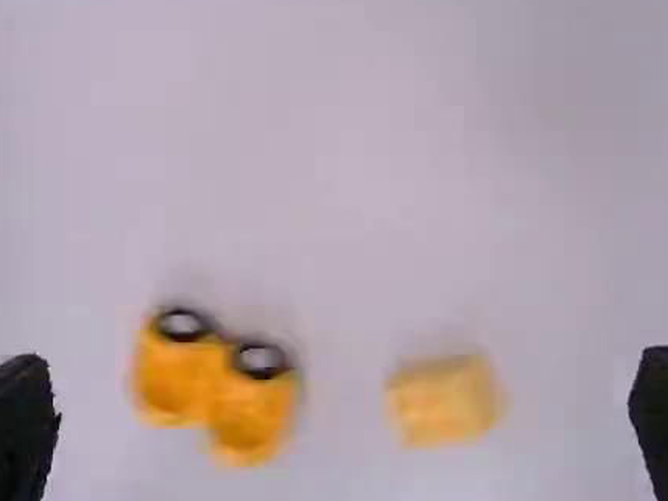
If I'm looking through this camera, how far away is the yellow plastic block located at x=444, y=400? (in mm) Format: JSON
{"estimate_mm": 286}

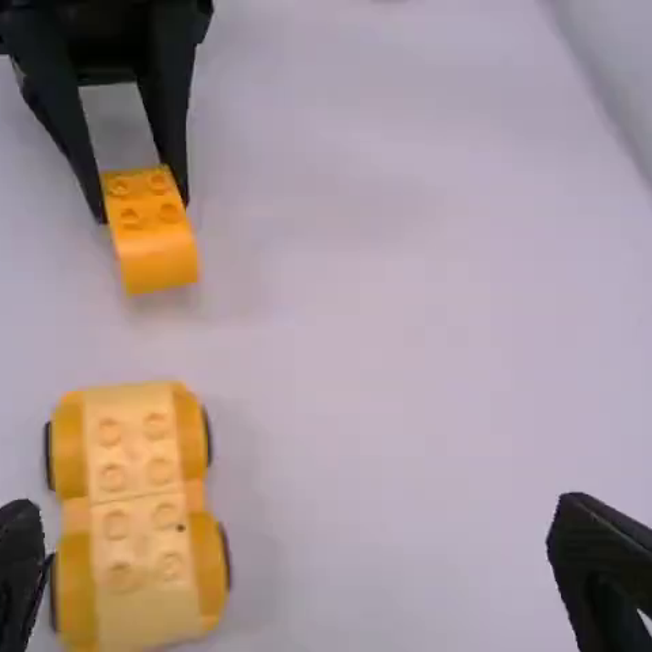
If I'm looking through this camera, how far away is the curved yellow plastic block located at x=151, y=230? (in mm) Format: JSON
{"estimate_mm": 216}

